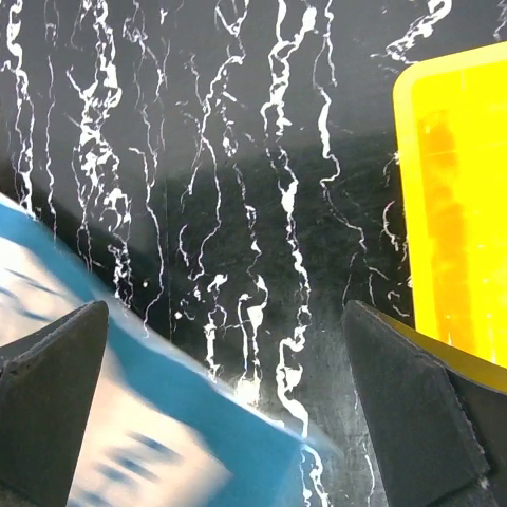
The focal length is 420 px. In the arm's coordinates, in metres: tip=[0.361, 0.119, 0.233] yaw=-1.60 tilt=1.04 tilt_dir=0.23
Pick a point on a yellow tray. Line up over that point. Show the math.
Yellow tray: at (474, 110)
Where the gripper would land: (332, 307)
Error right in the image ≈ 0.114 m
Error up in the image ≈ 0.146 m
Image right, in the arm's axes = (cos(yaw), sin(yaw)) = (cos(-1.60), sin(-1.60)) = (-0.029, -1.000)
Image up, in the arm's axes = (-sin(yaw), cos(yaw)) = (1.000, -0.029)
Move = error right × image right + error up × image up = 0.114 × (-0.029, -1.000) + 0.146 × (1.000, -0.029) = (0.143, -0.118) m
Goal = tip + move = (0.361, 0.119) + (0.143, -0.118) = (0.504, 0.001) m
Distance to move = √(0.143² + (-0.118)²) = 0.185 m
Lined up before moving (within 0.02 m)? 0.185 ≥ 0.02, so no
